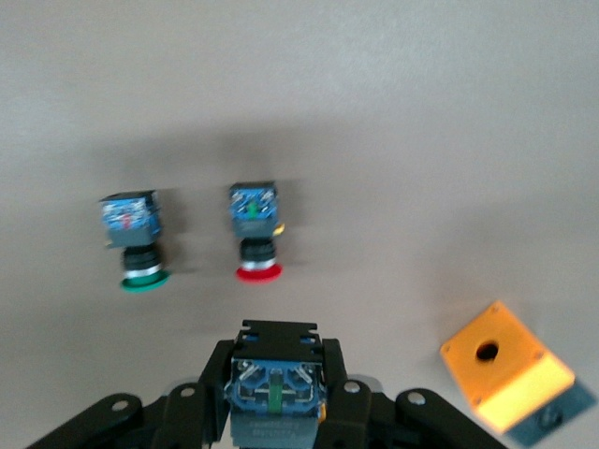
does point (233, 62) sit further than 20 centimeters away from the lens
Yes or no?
yes
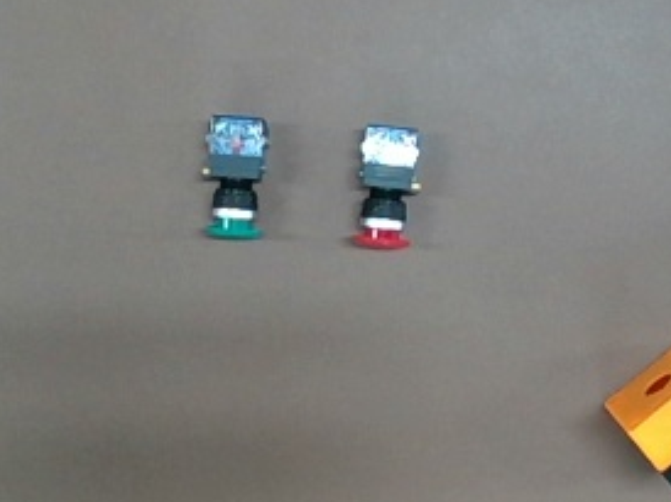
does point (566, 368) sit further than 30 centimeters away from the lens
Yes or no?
yes
